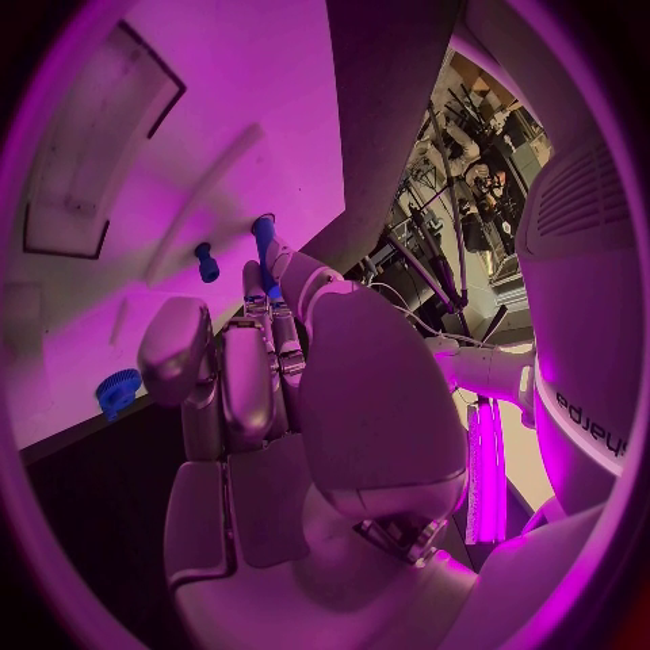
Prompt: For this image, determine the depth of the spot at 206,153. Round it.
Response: 6 centimeters.

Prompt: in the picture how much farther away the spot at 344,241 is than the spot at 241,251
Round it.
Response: 20 centimeters.

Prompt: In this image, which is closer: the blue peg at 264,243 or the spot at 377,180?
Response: The blue peg at 264,243.

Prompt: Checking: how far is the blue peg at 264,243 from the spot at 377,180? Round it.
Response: 19 centimeters.

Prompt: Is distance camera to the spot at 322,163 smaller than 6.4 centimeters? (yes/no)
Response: No.

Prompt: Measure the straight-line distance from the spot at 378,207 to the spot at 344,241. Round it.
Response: 9 centimeters.

